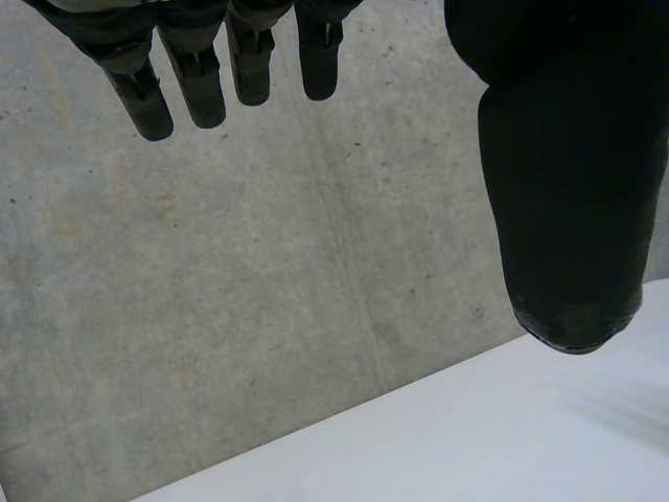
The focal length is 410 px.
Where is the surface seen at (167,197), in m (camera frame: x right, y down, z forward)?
(-0.256, -0.087, 0.624)

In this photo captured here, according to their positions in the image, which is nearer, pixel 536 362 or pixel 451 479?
pixel 451 479

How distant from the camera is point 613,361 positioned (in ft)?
1.919

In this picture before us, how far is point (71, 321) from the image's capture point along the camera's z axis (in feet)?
1.936

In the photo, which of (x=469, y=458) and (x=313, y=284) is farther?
(x=313, y=284)

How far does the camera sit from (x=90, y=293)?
597mm

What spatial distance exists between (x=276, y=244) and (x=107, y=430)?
1.225ft

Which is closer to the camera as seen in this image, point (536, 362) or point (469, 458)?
point (469, 458)

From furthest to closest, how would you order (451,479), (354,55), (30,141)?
(354,55)
(30,141)
(451,479)

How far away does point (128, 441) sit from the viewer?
608 millimetres

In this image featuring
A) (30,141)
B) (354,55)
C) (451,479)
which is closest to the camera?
(451,479)

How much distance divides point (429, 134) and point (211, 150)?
377mm

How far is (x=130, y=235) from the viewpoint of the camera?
61.0cm

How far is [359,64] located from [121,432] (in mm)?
698

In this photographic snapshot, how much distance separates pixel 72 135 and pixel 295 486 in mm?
580

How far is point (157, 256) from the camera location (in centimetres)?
62.0

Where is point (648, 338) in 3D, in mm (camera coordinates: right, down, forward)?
(478, 128, 621)

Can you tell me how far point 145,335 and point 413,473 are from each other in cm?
42.4

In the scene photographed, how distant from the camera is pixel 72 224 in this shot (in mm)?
591

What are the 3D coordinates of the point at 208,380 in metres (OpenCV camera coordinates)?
(-0.198, 0.196, 0.638)

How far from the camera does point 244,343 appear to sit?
2.140ft

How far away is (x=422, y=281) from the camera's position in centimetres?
73.0

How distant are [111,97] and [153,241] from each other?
0.723 ft
